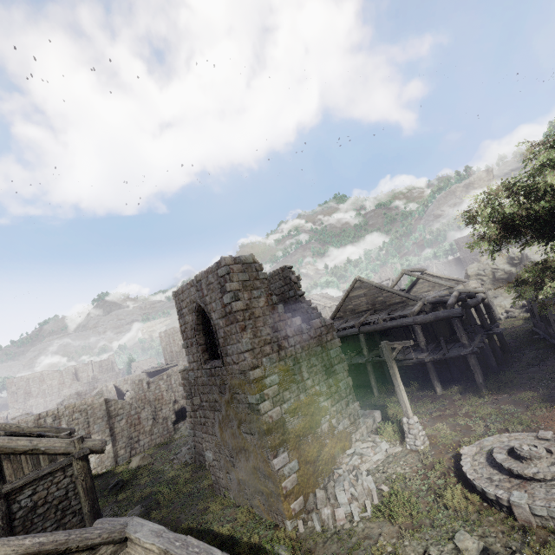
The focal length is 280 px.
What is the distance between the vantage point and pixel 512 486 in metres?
8.40

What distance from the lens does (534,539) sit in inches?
279

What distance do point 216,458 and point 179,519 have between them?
303 centimetres

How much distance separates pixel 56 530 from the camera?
10125mm

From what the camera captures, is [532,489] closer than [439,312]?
Yes

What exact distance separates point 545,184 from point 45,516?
22917 mm

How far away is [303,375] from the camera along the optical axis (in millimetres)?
12797

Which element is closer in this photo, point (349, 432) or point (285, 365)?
point (285, 365)

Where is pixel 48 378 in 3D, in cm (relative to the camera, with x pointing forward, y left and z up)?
(6169, 5080, -2246)

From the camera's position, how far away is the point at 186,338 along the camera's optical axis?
601 inches

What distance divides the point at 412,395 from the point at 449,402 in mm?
2895

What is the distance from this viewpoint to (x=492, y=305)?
30.3m

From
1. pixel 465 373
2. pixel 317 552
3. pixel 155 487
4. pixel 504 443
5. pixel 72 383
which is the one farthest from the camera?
pixel 72 383

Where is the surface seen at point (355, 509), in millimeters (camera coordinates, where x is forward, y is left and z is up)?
(9875, -2762, -8255)

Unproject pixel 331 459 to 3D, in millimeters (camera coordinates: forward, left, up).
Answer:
(12359, -2414, -8092)

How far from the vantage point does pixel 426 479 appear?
1046 cm

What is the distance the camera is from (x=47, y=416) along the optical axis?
22219 millimetres

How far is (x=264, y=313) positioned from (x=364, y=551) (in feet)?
27.6

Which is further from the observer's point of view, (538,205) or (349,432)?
(349,432)

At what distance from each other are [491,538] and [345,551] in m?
4.08

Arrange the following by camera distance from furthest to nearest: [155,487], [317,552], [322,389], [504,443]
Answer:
[155,487] → [322,389] → [504,443] → [317,552]

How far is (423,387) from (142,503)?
1905 cm

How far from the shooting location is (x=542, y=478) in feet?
26.6
